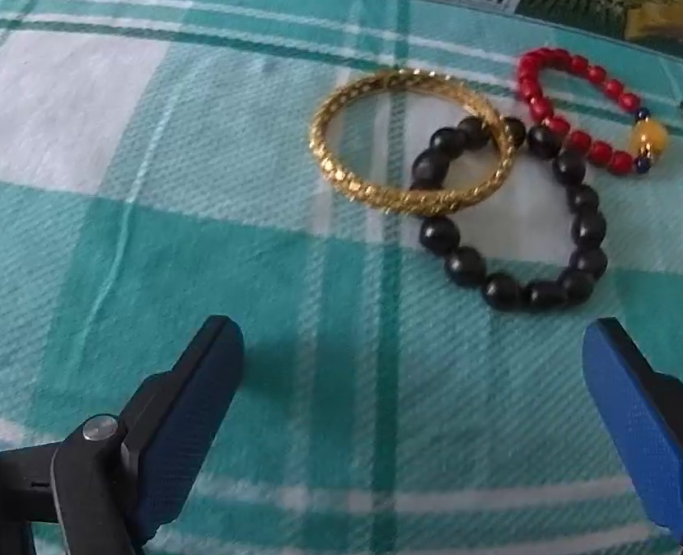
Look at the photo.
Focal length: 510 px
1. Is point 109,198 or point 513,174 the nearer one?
point 109,198
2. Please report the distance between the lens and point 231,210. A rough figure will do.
15 centimeters
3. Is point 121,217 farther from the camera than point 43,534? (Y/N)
Y
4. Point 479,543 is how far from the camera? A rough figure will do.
11 centimeters
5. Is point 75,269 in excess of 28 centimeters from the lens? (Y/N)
N
